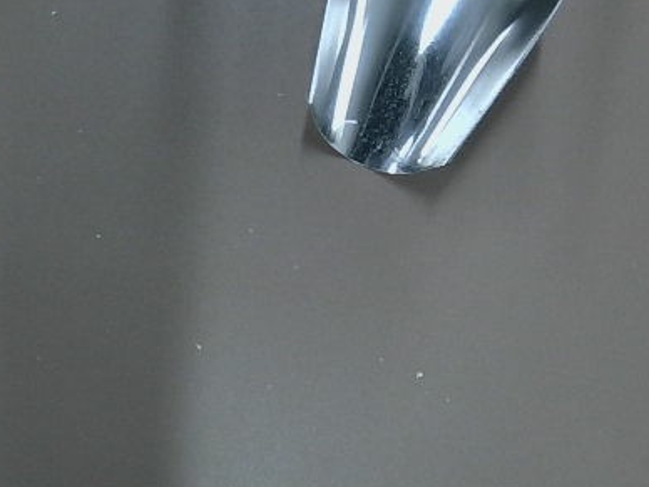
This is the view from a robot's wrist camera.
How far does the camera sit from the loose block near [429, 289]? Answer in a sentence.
There isn't a loose block in this view.
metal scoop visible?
yes
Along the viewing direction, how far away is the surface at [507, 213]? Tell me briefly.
Roughly 36.4 cm.
